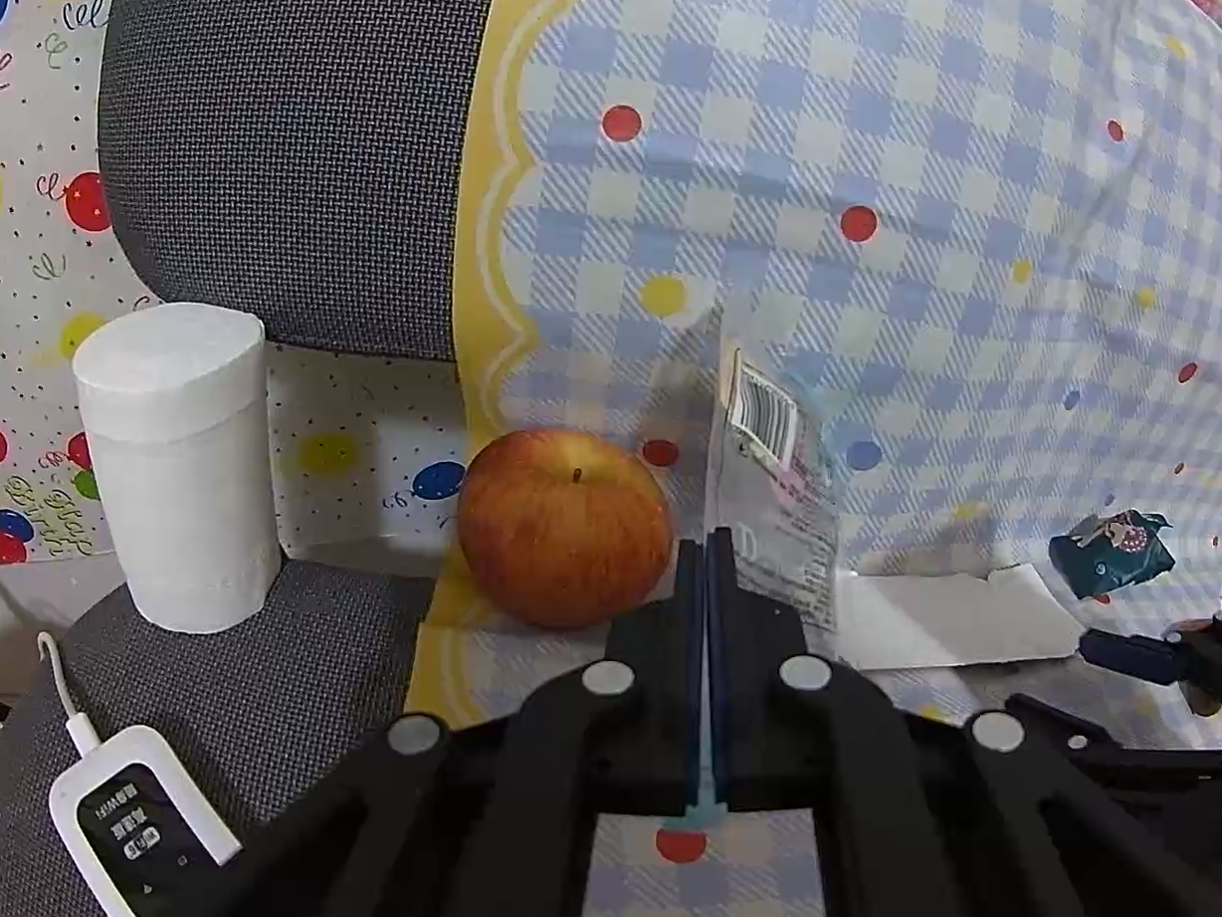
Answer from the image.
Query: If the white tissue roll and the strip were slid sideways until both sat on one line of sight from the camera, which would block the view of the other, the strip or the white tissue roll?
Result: the white tissue roll
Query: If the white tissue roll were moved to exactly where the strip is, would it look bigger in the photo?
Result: no
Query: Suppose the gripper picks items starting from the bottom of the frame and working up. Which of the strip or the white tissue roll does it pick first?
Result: the strip
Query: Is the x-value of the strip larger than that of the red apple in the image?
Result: yes
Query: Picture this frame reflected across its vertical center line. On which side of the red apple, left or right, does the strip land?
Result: left
